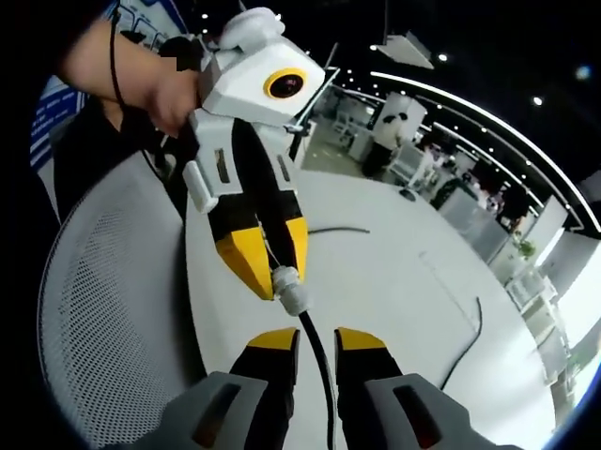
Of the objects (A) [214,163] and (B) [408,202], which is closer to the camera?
(A) [214,163]

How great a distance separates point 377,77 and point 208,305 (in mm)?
6394

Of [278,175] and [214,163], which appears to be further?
[278,175]

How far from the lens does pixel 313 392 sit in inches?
7.37

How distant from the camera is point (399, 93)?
169.10 inches

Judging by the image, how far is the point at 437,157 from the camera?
2902mm

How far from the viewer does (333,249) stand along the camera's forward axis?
41.2 centimetres

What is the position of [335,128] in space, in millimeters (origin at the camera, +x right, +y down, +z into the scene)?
(668, -2669, 4543)

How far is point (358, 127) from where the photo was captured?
406.0 cm

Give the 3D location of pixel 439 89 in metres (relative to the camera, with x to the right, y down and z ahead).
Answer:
(3.091, -3.418, 2.988)

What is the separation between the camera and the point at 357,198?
66.6 cm

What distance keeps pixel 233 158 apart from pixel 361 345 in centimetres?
12.3

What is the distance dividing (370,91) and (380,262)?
628.7 centimetres

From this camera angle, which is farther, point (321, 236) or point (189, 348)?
point (321, 236)

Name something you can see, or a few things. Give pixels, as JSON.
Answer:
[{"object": "black cable", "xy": [322, 367]}]

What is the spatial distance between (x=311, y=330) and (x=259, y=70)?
0.511ft

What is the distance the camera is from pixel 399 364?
0.247 meters

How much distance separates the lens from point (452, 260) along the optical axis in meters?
0.599
